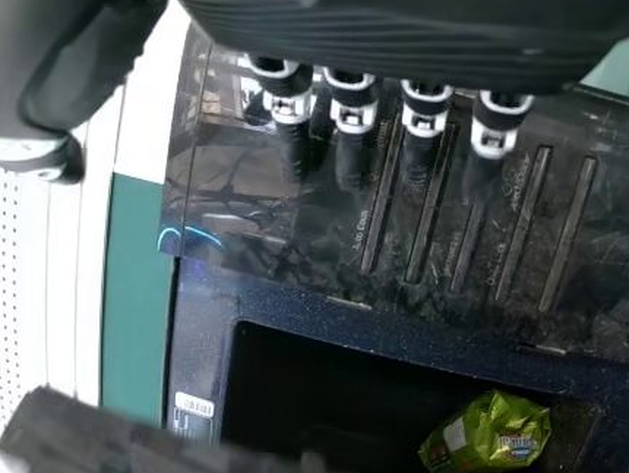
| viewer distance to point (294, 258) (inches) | 8 |
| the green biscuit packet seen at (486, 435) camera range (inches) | 11 |
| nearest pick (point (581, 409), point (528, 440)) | point (581, 409) |
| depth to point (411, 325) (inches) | 9 |
